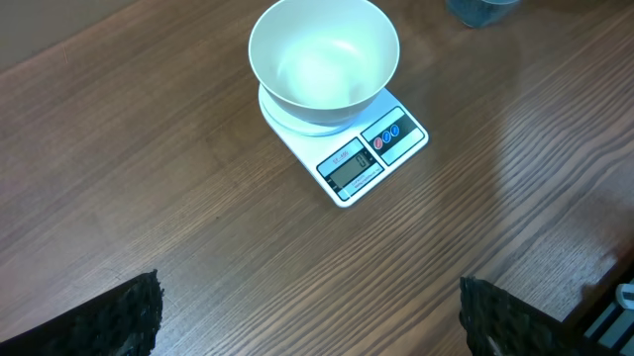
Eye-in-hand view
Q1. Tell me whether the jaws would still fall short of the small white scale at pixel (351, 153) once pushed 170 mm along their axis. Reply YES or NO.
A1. YES.

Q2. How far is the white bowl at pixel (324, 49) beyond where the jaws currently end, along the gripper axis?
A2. 385 mm.

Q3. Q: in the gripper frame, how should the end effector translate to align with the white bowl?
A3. 9 mm right / 39 mm up.

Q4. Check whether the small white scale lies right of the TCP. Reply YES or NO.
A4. YES.

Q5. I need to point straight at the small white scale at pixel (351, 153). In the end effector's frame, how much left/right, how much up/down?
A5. 41 mm right / 74 mm down.

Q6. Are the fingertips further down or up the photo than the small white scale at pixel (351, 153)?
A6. Down.

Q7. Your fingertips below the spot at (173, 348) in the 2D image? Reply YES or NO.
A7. NO.

